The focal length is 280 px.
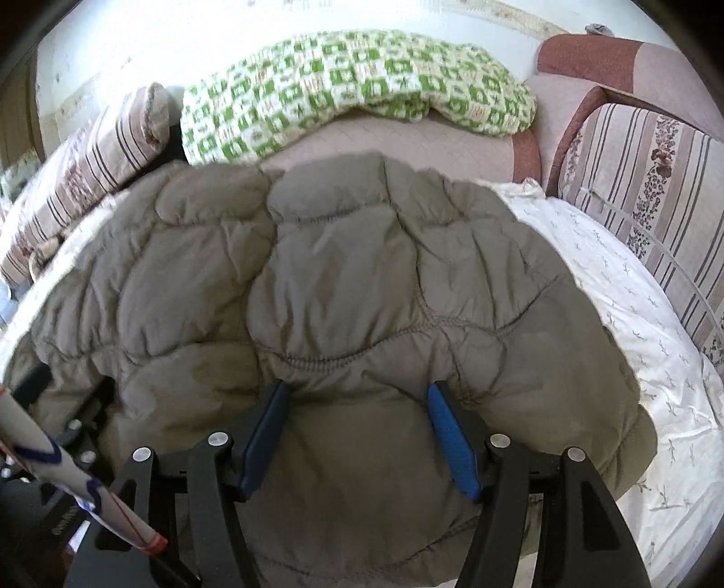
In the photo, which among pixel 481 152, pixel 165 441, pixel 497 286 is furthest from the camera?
pixel 481 152

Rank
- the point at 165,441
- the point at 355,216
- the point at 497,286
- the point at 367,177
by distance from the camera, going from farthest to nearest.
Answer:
1. the point at 367,177
2. the point at 355,216
3. the point at 497,286
4. the point at 165,441

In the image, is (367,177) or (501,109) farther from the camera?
(501,109)

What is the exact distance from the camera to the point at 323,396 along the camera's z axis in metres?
0.121

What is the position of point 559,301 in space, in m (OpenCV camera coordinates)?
(0.120, -0.006, 0.134)

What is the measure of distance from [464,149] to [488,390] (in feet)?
1.706

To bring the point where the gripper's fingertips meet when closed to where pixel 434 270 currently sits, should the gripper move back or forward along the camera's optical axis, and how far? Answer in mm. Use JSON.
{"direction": "forward", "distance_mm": 23}

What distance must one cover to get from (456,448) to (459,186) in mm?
235

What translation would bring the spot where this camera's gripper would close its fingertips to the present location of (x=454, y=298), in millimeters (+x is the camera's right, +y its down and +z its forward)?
(50, -44, 12)

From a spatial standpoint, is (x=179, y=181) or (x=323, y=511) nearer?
(x=323, y=511)

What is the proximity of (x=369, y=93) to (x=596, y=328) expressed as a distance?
1.451 ft

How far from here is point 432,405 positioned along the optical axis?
108mm

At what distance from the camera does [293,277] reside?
5.59 inches

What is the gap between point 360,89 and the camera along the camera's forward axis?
13.51 inches

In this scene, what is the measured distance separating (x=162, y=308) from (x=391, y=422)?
12.4 centimetres

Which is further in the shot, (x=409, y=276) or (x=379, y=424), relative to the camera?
(x=409, y=276)

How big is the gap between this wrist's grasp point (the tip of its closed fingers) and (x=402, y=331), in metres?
0.034

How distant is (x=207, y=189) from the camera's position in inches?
7.02

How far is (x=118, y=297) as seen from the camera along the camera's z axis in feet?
0.382

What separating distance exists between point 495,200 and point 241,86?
1.602 feet

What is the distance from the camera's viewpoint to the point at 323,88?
0.343 meters

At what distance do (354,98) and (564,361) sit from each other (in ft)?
1.499

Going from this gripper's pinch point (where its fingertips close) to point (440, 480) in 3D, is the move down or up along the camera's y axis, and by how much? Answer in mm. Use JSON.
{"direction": "down", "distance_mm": 32}

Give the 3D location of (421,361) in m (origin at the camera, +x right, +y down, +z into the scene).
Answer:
(0.029, 0.023, 0.125)

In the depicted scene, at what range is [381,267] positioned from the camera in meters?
0.144

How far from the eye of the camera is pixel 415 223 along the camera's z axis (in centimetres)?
17.6

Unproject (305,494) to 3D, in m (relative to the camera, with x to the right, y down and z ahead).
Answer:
(-0.020, 0.070, 0.089)
